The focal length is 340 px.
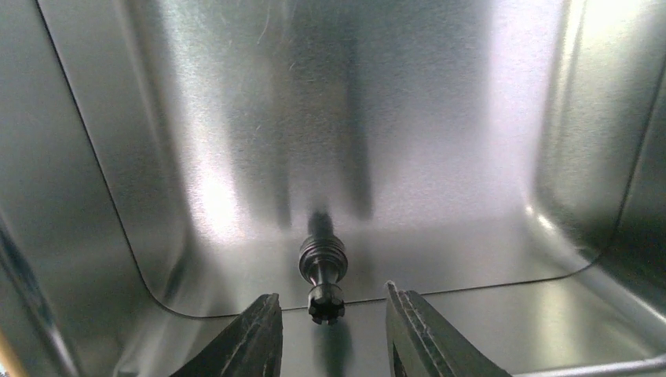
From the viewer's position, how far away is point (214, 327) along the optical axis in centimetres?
12.9

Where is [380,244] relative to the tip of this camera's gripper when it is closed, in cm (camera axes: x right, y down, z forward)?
(1.5, -1.4, 3.1)

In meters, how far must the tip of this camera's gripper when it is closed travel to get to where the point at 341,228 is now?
0.034

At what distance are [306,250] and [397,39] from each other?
0.074 m

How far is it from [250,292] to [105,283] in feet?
0.158

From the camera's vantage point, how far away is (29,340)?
0.246 ft

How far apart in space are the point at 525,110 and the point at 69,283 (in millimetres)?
144

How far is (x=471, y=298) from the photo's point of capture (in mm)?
135

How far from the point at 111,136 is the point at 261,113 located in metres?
0.047

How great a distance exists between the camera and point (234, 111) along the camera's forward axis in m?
0.103

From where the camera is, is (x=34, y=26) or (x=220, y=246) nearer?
(x=34, y=26)

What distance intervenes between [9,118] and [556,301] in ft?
0.593

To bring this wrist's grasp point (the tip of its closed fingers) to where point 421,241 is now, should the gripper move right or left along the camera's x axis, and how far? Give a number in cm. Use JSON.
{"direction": "right", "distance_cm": 3.1}

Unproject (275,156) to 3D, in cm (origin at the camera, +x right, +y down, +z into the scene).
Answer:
(-1.9, -1.1, 10.9)

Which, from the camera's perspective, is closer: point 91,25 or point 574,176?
point 91,25

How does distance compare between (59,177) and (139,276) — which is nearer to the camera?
(59,177)

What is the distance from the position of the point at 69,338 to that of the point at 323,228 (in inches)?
3.04

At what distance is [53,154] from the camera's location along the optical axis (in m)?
0.089

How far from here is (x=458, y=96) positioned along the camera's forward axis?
106 millimetres

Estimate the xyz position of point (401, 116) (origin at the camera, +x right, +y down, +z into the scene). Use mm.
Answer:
(21, -24, 107)

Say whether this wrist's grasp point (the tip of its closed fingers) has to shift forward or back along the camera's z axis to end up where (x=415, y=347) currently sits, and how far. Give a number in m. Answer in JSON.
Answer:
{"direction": "back", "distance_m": 0.024}

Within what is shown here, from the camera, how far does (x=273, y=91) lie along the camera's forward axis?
101 mm

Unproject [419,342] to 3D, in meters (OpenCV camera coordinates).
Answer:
(0.018, 0.031, 0.070)

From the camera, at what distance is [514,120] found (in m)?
0.111

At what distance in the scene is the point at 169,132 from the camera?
0.340ft
